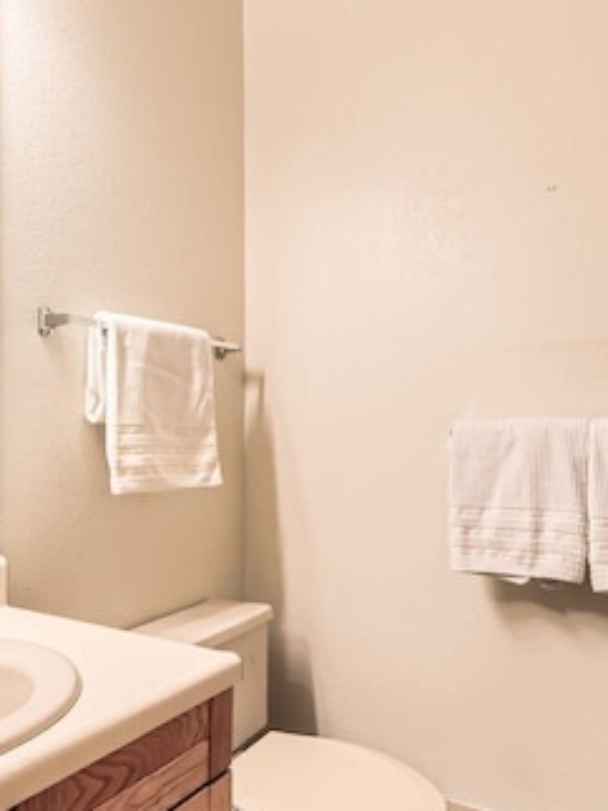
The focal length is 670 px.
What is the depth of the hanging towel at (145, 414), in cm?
138.6
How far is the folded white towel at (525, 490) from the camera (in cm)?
135.0
